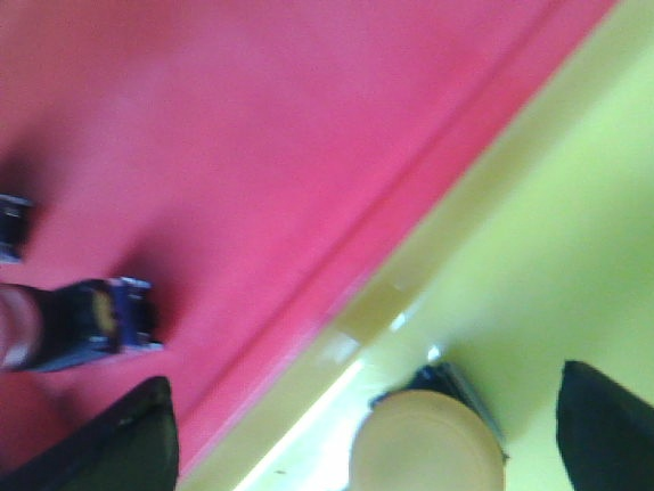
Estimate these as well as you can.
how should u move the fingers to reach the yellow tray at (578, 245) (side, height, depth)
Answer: 0.074 m to the right; 0.005 m up; 0.094 m forward
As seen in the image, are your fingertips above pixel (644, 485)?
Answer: yes
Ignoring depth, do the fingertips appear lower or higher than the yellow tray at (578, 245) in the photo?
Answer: lower
